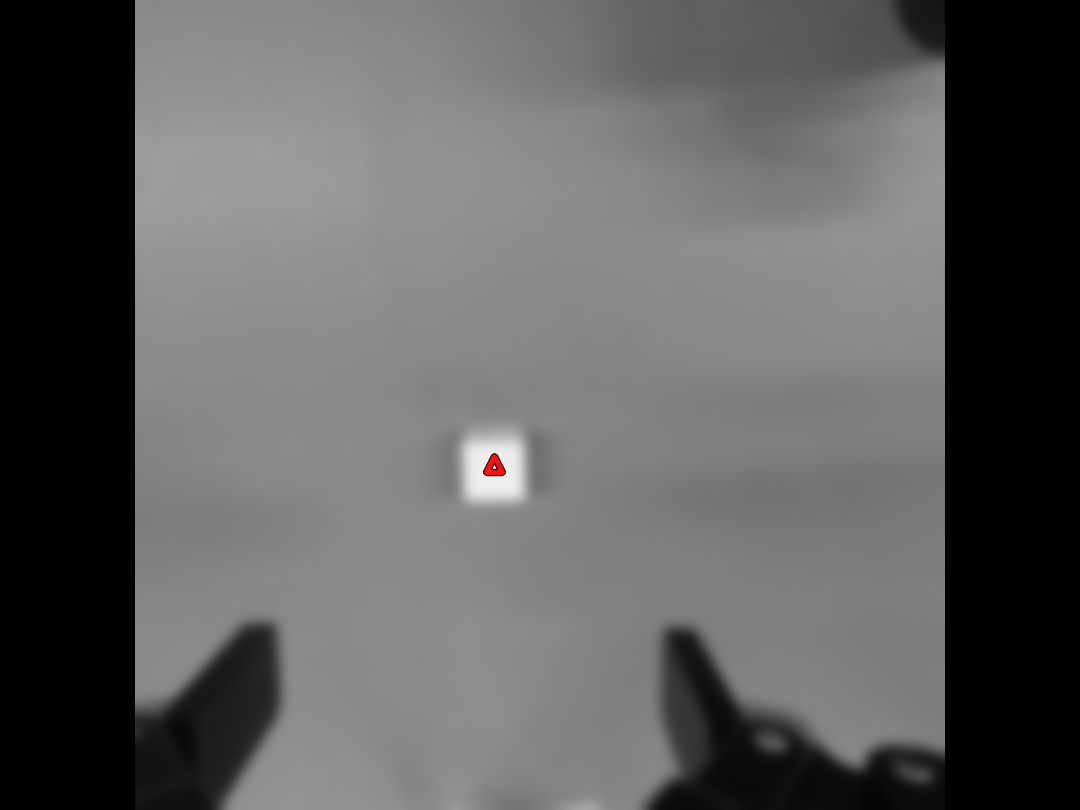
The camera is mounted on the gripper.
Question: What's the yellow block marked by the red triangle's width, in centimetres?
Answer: 5.1 centimetres

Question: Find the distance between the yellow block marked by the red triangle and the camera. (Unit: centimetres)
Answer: 51.6 centimetres

